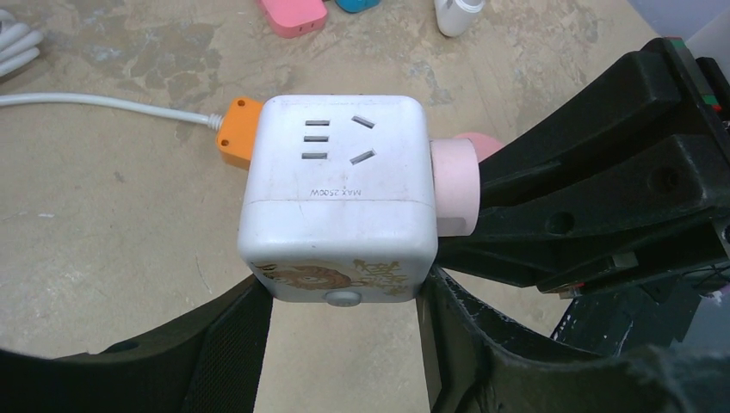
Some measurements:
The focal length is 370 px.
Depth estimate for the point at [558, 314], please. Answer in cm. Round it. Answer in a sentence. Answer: In camera coordinates, the point at [558, 314] has a depth of 37 centimeters.
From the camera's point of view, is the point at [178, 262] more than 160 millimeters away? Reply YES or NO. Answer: YES
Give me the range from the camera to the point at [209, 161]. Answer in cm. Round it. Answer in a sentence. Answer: Seen from the camera, the point at [209, 161] lies at a depth of 31 centimeters.
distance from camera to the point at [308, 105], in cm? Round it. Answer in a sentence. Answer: Seen from the camera, the point at [308, 105] lies at a depth of 12 centimeters.
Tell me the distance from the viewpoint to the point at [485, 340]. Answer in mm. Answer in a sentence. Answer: The point at [485, 340] has a depth from the camera of 81 millimeters.
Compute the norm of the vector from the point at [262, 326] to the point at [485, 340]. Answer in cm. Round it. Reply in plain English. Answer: Straight-line distance, the point at [262, 326] to the point at [485, 340]: 8 centimeters.
